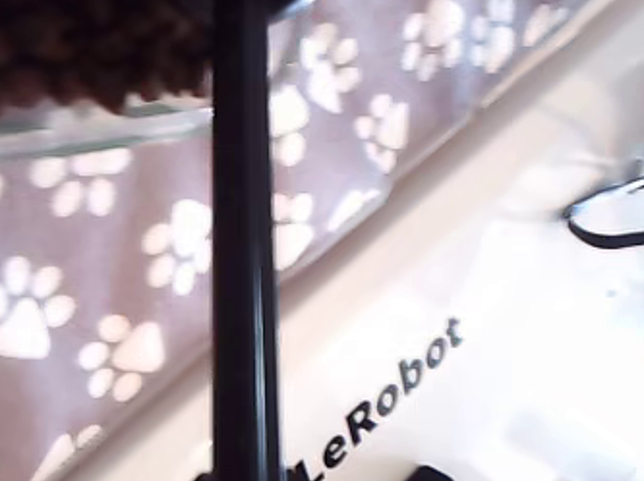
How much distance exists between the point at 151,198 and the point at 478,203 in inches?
6.87

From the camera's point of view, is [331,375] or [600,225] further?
[600,225]

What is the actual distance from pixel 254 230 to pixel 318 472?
254 millimetres

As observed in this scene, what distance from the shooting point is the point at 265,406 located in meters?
0.113

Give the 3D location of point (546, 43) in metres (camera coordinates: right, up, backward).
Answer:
(0.100, 0.089, -0.422)

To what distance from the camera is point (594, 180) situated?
47.2 centimetres

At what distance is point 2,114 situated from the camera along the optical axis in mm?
173

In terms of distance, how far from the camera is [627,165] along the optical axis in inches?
19.35

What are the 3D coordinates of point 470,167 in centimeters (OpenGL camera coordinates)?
(6.4, 3.1, -39.3)

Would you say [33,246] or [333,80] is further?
[333,80]

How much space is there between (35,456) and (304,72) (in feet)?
0.521

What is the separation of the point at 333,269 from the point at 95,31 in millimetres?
176

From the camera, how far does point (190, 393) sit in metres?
0.304

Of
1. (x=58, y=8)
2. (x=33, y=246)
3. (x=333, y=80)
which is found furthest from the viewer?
(x=333, y=80)

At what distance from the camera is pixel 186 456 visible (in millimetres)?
303

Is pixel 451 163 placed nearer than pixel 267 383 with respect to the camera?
No

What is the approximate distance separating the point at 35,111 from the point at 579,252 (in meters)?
0.364

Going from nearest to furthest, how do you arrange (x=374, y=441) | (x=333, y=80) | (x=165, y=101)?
(x=165, y=101) < (x=333, y=80) < (x=374, y=441)

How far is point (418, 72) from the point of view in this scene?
0.359 m

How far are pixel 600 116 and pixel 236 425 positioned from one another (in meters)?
0.385

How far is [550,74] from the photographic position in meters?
0.427

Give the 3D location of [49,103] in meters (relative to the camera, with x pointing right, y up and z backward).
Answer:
(-0.057, 0.029, -0.181)

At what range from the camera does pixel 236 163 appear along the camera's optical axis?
13.5 centimetres
